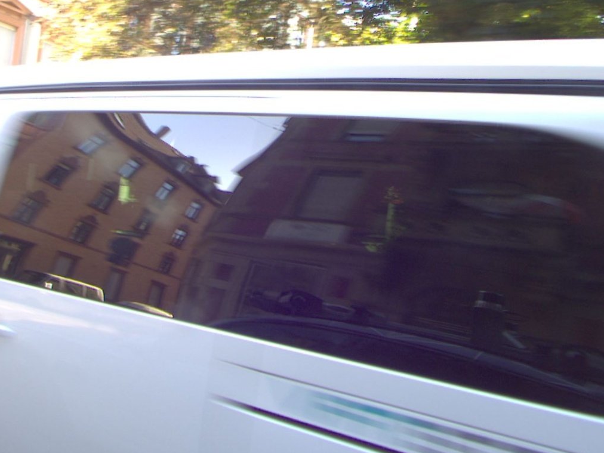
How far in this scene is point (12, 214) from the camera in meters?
1.84

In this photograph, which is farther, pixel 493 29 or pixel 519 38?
pixel 493 29

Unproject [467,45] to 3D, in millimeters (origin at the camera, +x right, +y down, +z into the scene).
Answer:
(310, -333, 1163)

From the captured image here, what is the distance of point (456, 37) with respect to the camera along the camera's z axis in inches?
46.3

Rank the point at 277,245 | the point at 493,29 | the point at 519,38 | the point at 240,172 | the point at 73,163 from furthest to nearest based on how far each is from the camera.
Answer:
the point at 73,163 > the point at 240,172 > the point at 277,245 > the point at 493,29 > the point at 519,38

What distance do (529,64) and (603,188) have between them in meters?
0.28

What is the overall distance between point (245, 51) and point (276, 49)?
9 centimetres

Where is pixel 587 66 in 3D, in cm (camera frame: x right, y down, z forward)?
(58, -32, 128)

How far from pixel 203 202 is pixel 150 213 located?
17cm

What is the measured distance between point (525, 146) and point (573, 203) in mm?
170

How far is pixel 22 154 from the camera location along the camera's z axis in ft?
6.31

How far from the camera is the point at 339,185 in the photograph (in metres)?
1.38

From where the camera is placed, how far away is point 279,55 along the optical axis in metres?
1.42

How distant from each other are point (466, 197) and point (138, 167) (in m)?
0.90

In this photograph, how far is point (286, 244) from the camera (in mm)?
1384

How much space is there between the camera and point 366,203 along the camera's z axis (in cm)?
133

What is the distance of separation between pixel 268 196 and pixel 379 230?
273 millimetres

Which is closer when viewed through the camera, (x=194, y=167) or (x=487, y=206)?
(x=487, y=206)

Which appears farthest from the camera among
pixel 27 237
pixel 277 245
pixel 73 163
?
pixel 27 237

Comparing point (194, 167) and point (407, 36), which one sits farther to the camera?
point (194, 167)

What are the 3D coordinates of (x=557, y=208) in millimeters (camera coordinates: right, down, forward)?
(485, -34, 1202)

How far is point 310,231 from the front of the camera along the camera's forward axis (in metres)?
1.37

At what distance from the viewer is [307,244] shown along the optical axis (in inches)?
52.7
